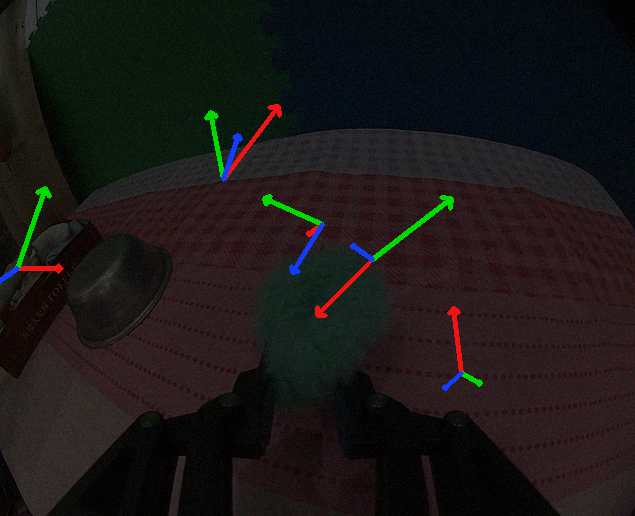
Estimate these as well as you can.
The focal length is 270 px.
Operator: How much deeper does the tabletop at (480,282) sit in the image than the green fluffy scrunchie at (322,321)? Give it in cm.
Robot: 6.1
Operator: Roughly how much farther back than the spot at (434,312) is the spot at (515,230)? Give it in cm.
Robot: 4.1
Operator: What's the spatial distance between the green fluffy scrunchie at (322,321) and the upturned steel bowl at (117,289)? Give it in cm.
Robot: 17.7
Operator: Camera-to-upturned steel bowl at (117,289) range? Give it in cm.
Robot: 16.7
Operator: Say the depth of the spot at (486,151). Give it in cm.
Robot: 30.6
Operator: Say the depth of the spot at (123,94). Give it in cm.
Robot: 39.2
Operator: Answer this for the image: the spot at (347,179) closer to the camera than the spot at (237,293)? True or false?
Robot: False
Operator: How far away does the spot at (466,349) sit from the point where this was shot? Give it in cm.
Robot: 12.4
